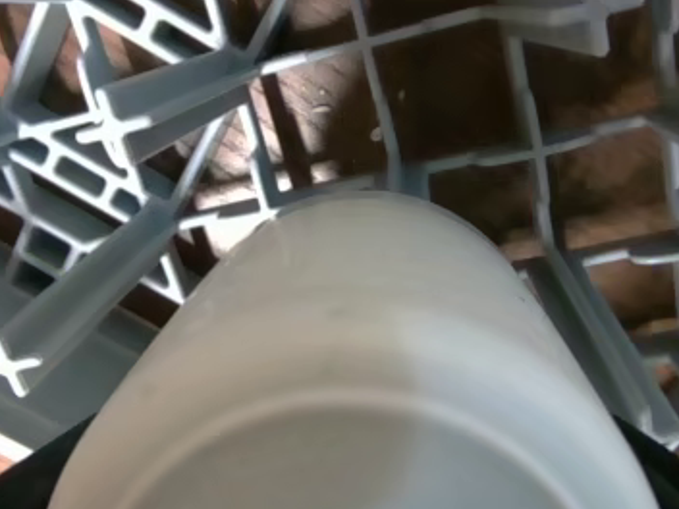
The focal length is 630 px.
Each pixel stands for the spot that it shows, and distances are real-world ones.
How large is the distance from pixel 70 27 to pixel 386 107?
0.094m

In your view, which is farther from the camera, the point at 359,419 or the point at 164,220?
the point at 164,220

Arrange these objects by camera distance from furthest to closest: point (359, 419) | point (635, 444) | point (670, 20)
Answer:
1. point (670, 20)
2. point (635, 444)
3. point (359, 419)

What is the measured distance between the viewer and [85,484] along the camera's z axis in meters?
0.067

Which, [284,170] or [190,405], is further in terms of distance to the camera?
[284,170]

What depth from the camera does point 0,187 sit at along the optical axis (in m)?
0.189

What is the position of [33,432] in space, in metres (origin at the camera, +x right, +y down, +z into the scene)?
(-0.081, 0.047, 0.168)

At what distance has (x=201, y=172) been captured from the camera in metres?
0.187

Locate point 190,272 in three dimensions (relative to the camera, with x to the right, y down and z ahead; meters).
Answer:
(-0.048, 0.006, 0.203)

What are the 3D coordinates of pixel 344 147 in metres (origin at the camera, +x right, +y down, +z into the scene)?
(0.001, -0.032, 0.188)

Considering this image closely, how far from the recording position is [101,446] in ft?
0.223

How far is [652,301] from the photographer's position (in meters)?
0.196

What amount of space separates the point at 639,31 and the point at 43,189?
0.181m

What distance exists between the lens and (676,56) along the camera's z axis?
16.9cm

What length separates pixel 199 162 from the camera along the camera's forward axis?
185mm

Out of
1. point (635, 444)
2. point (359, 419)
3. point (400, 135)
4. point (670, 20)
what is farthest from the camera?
point (400, 135)

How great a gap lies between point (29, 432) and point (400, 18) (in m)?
0.150

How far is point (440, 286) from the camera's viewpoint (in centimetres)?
7.3

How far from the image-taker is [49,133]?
0.180m

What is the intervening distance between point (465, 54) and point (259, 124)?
62mm

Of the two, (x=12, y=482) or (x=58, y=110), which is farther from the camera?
(x=58, y=110)

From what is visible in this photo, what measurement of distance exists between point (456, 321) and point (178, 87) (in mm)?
78
